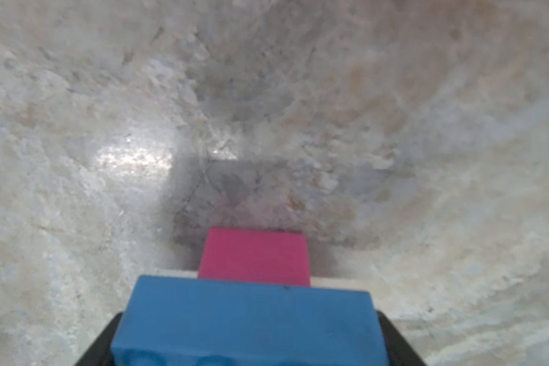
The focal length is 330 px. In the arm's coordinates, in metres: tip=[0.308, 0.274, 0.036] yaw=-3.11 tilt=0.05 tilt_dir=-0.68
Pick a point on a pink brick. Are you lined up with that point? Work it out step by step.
Pink brick: pixel (254, 256)
Spot straight below the gripper: (261, 264)
Error right in the picture ≈ -0.002 m
Error up in the picture ≈ 0.013 m
Picture right, in the arm's axes = (cos(yaw), sin(yaw)) = (cos(-3.11), sin(-3.11)) = (-1.000, -0.032)
Picture up, in the arm's axes = (-sin(yaw), cos(yaw)) = (0.032, -1.000)
Move = error right × picture right + error up × picture up = -0.002 × (-1.000, -0.032) + 0.013 × (0.032, -1.000) = (0.002, -0.013) m
Target = tip + move = (0.308, 0.274) + (0.002, -0.013) = (0.310, 0.261) m
Distance to move = √(0.002² + (-0.013)²) = 0.013 m
Lined up (within 0.02 m)? 0.013 < 0.02, so yes
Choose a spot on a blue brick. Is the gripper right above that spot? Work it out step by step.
Blue brick: pixel (244, 310)
Spot straight below the gripper: (261, 264)
Error right in the picture ≈ -0.003 m
Error up in the picture ≈ 0.020 m, after correcting for the viewing angle (in raw pixels, the point is below the landing spot)
Picture right, in the arm's axes = (cos(yaw), sin(yaw)) = (cos(-3.11), sin(-3.11)) = (-1.000, -0.032)
Picture up, in the arm's axes = (-sin(yaw), cos(yaw)) = (0.032, -1.000)
Move = error right × picture right + error up × picture up = -0.003 × (-1.000, -0.032) + 0.020 × (0.032, -1.000) = (0.004, -0.020) m
Target = tip + move = (0.308, 0.274) + (0.004, -0.020) = (0.312, 0.254) m
Distance to move = √(0.004² + (-0.020)²) = 0.02040 m
Lined up (within 0.02 m)? 0.02040 ≥ 0.02, so no
